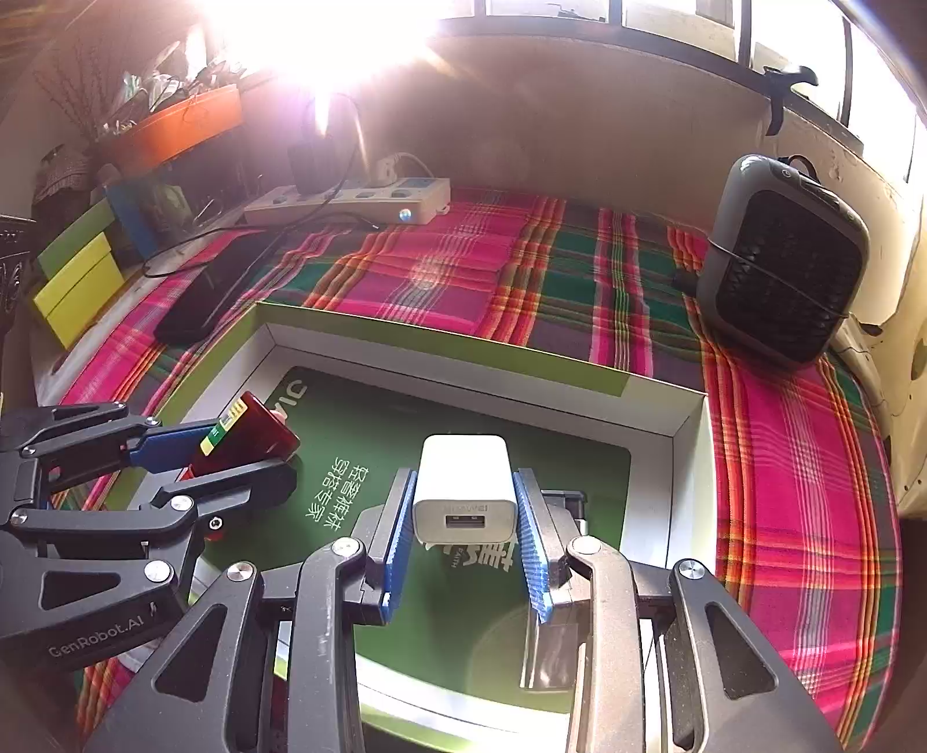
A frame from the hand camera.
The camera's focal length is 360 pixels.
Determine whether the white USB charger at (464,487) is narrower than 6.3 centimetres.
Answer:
Yep
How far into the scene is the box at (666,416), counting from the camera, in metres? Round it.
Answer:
0.14 metres
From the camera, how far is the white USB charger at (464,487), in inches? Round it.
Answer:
4 inches
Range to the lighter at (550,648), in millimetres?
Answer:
94 millimetres
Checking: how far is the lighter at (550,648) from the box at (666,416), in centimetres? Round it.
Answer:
11 centimetres
